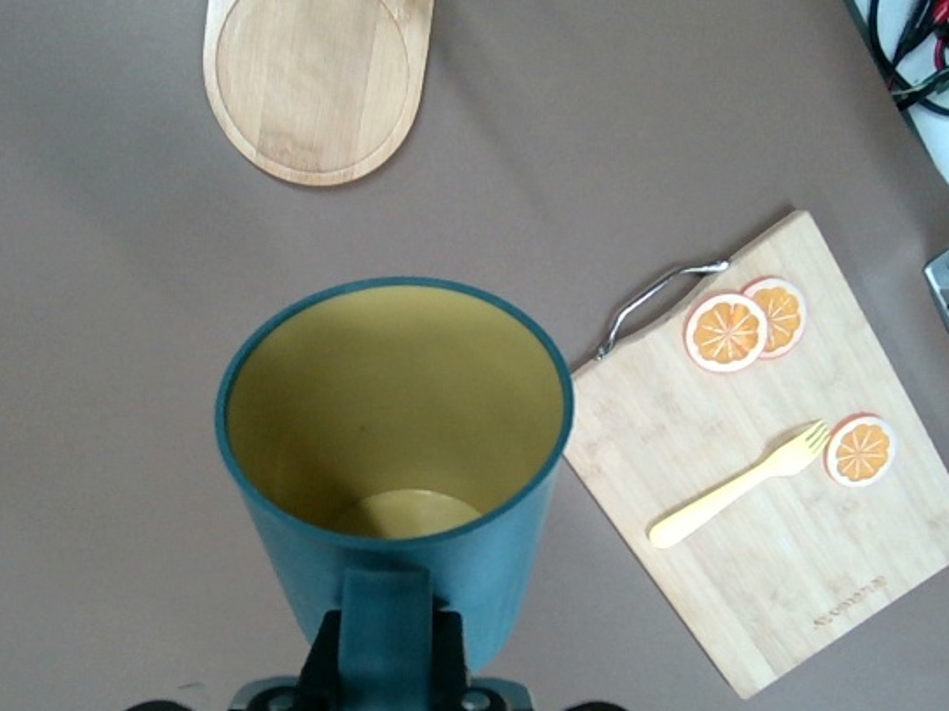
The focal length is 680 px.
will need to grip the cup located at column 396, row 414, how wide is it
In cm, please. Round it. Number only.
7

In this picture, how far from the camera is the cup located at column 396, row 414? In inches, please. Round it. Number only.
8

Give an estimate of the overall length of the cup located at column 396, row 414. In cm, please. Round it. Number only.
11

